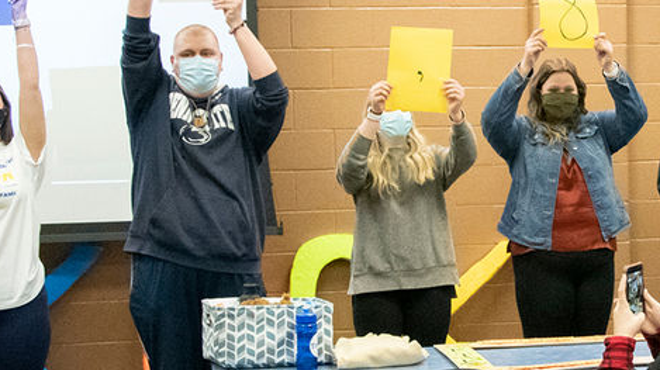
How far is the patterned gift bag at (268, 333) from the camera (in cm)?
302.3
